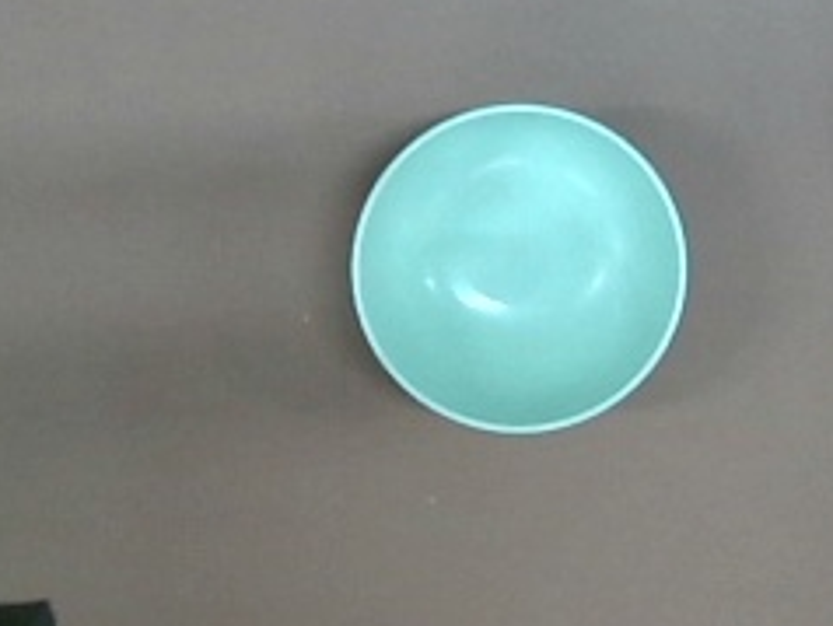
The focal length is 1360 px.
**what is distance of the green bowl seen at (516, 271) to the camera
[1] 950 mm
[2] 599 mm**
[2]

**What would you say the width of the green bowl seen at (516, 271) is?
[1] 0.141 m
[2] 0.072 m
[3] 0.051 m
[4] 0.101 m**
[1]

